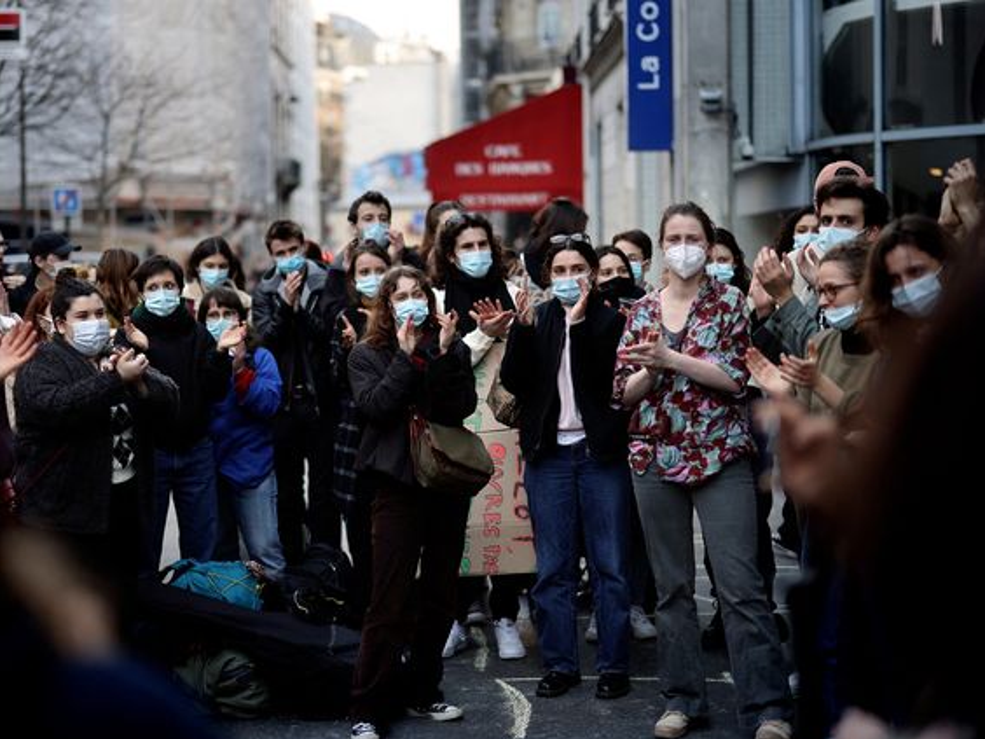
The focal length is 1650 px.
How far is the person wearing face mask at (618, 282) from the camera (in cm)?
854.7
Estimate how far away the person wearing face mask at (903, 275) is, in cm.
446.9
